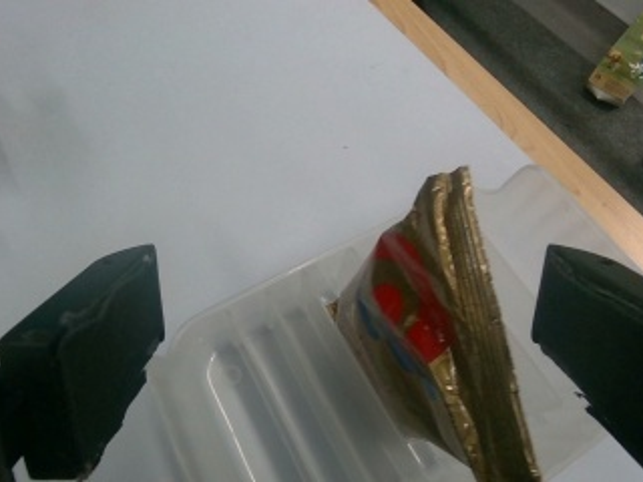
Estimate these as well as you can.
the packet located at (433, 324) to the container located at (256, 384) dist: 0.18m
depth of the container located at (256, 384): 0.27m
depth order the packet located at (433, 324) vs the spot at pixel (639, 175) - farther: the spot at pixel (639, 175)
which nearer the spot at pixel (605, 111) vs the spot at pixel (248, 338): the spot at pixel (248, 338)
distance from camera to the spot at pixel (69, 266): 0.29m
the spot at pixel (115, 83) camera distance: 0.37m
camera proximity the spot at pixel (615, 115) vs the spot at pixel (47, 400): the spot at pixel (47, 400)
